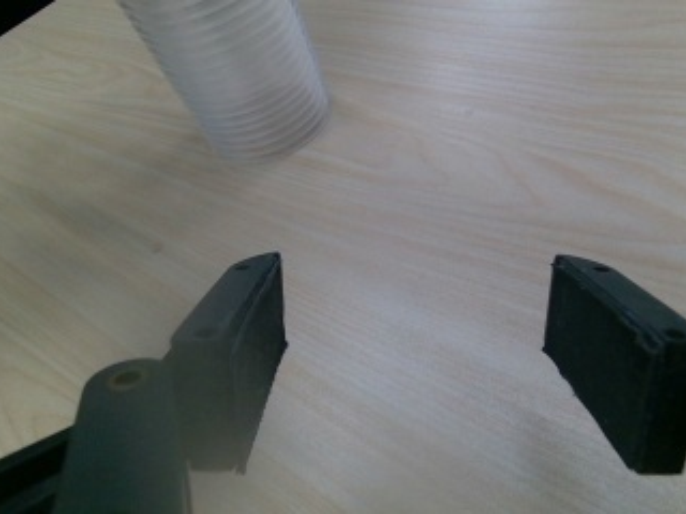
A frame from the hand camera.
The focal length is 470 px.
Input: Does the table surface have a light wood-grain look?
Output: Yes, it does
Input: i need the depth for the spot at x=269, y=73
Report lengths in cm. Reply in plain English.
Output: The depth is 20.8 cm.
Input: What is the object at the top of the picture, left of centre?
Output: It is a clear, ridged plastic cup, or possibly a stack of them.
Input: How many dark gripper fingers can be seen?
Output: Two
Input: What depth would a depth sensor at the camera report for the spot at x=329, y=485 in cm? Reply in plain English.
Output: I'd say 13.9 cm.
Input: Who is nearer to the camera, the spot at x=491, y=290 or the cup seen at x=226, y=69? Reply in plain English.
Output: The spot at x=491, y=290 is the nearer one.
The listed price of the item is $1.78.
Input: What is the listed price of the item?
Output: The listed price is $1.78.
